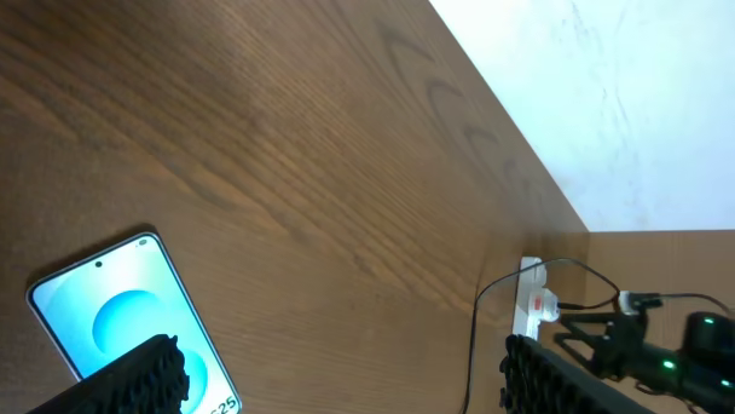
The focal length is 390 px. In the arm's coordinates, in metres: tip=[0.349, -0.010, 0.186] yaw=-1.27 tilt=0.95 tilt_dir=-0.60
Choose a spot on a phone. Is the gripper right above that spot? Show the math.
Phone: pixel (113, 302)
Going straight down, the gripper lands at: (107, 293)
Error right in the picture ≈ 0.004 m
Error up in the picture ≈ -0.005 m
Picture right, in the arm's axes = (cos(yaw), sin(yaw)) = (cos(-1.27), sin(-1.27)) = (0.296, -0.955)
Picture up, in the arm's axes = (-sin(yaw), cos(yaw)) = (0.955, 0.296)
Move = error right × picture right + error up × picture up = 0.004 × (0.296, -0.955) + (-0.005) × (0.955, 0.296) = (-0.004, -0.005) m
New position = tip + move = (0.349, -0.010) + (-0.004, -0.005) = (0.345, -0.015) m
Length of the move = √((-0.004)² + (-0.005)²) = 0.006 m
Lined up (within 0.02 m)? 0.006 < 0.02, so yes
